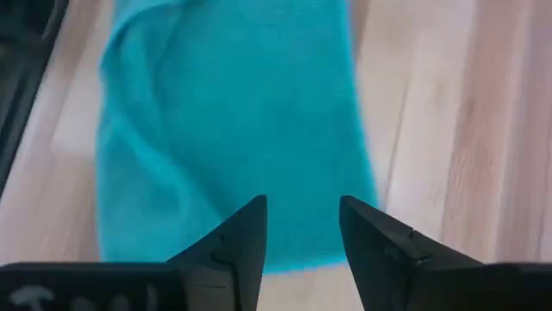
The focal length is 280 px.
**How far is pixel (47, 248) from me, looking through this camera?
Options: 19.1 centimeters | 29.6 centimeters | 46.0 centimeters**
19.1 centimeters

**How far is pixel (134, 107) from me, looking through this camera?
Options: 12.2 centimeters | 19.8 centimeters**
19.8 centimeters

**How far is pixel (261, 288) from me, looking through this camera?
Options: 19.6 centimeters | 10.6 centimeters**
19.6 centimeters

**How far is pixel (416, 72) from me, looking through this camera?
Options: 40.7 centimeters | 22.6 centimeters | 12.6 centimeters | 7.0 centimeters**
22.6 centimeters

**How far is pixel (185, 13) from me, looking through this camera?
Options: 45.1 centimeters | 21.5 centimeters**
21.5 centimeters

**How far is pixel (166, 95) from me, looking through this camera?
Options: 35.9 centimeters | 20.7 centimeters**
20.7 centimeters

